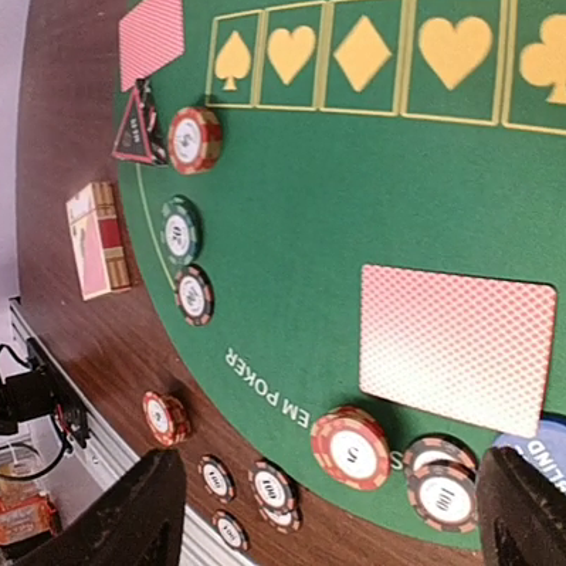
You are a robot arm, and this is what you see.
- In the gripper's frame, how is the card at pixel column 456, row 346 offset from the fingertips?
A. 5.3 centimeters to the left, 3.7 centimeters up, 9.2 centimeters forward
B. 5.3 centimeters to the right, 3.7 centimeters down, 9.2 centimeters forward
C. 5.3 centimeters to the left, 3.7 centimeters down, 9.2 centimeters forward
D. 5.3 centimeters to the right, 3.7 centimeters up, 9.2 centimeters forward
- B
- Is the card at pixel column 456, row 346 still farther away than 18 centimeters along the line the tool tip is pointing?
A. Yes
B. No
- B
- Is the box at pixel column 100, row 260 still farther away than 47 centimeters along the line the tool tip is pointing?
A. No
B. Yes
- A
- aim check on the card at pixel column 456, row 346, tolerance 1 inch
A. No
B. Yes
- A
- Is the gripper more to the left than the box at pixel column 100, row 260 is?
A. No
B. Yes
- A
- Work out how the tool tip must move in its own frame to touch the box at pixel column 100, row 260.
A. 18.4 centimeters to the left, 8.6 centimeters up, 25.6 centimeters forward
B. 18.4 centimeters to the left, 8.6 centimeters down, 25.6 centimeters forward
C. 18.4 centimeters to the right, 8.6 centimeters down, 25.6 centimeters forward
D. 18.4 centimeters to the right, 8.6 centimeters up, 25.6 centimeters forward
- B
